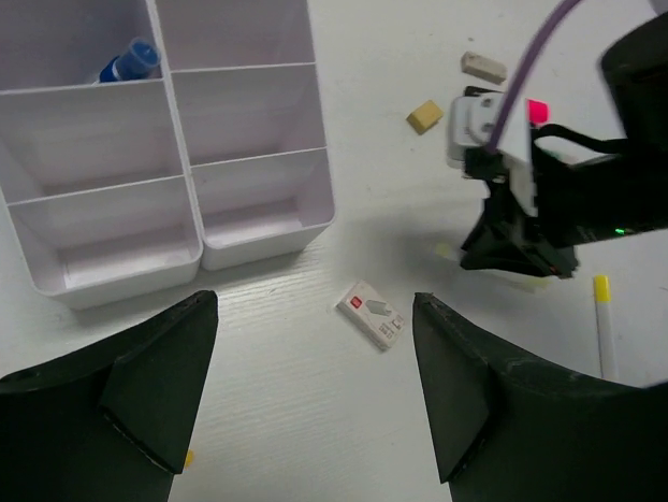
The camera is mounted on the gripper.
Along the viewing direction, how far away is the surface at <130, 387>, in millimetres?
Roughly 85 mm
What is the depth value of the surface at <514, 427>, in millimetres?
Roughly 68 mm
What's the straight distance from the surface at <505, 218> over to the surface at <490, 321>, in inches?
Roughly 6 in
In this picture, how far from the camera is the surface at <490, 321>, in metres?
Roughly 0.40 m
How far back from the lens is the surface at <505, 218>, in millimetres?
Roughly 288 mm
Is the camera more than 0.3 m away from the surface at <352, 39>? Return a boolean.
True
